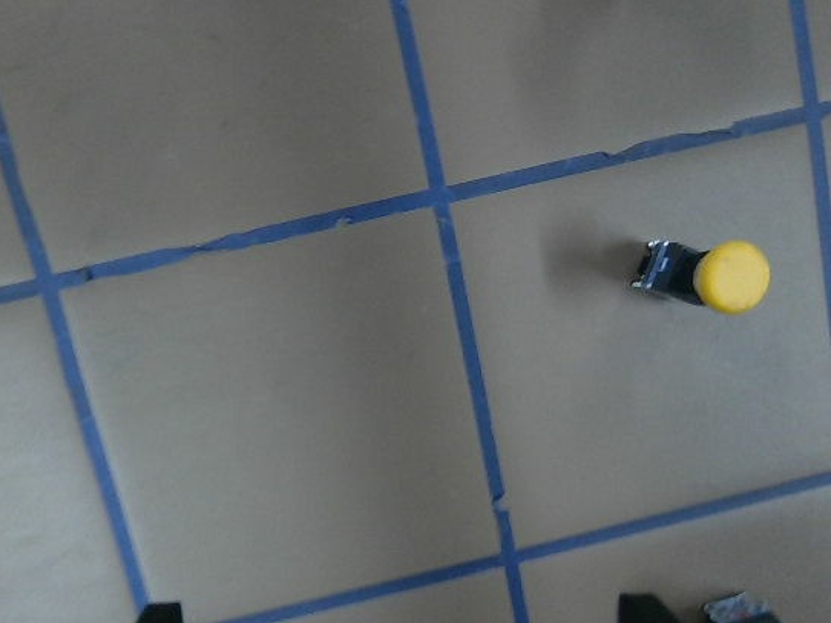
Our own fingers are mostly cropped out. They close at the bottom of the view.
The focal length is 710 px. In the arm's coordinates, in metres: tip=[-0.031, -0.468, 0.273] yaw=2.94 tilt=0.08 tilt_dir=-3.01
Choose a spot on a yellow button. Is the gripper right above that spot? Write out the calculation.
Yellow button: pixel (733, 272)
Spot straight below the gripper: (328, 413)
Error right in the picture ≈ 0.207 m
Error up in the picture ≈ 0.080 m
Picture right, in the arm's axes = (cos(yaw), sin(yaw)) = (cos(2.94), sin(2.94)) = (-0.980, 0.200)
Picture up, in the arm's axes = (-sin(yaw), cos(yaw)) = (-0.200, -0.980)
Move = error right × picture right + error up × picture up = 0.207 × (-0.980, 0.200) + 0.080 × (-0.200, -0.980) = (-0.219, -0.037) m
New position = tip + move = (-0.031, -0.468) + (-0.219, -0.037) = (-0.250, -0.505) m
Length of the move = √((-0.219)² + (-0.037)²) = 0.222 m
Lined up (within 0.02 m)? 0.222 ≥ 0.02, so no
